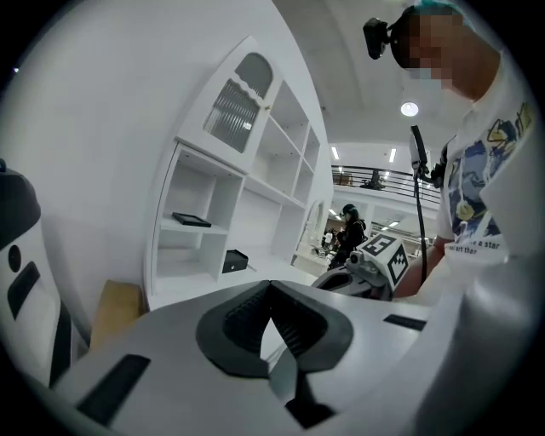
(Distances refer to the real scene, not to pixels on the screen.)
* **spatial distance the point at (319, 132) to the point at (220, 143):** 164.3 centimeters
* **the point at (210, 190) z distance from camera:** 62.7 centimeters
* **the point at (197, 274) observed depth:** 50.8 centimeters
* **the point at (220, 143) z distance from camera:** 36.9 centimeters
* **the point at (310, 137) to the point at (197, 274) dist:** 123.8 centimeters
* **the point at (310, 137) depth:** 96.5 centimeters
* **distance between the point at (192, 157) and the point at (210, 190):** 28.5 centimeters
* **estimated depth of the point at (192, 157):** 35.3 centimeters
